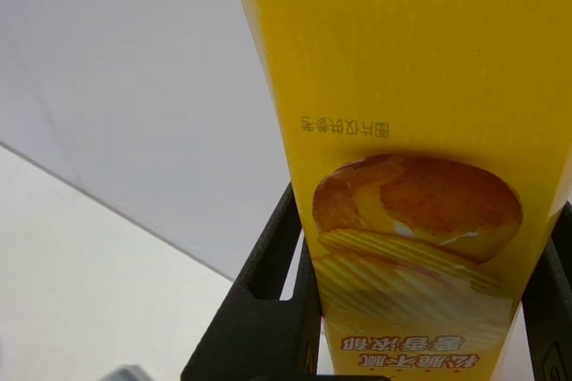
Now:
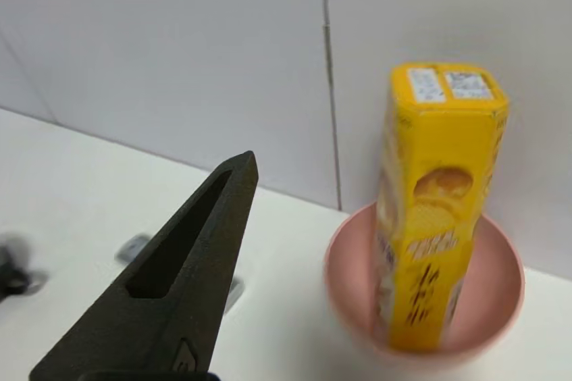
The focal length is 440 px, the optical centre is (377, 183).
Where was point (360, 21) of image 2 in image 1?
hidden
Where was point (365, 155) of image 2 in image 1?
hidden
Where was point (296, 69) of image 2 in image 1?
hidden
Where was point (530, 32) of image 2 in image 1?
out of view
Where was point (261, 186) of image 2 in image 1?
hidden
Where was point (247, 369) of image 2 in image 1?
out of view
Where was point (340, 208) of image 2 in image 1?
hidden
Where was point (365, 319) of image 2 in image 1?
out of view
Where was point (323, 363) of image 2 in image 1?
out of view
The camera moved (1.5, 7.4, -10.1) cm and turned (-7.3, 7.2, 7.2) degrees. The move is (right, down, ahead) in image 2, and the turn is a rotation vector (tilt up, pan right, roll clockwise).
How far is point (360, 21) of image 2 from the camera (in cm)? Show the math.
Match in image 1: hidden, so can't triangulate
Estimated depth ≈ 30.8 cm
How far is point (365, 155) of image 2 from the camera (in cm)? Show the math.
Match in image 1: hidden, so can't triangulate
Estimated depth ≈ 40.2 cm
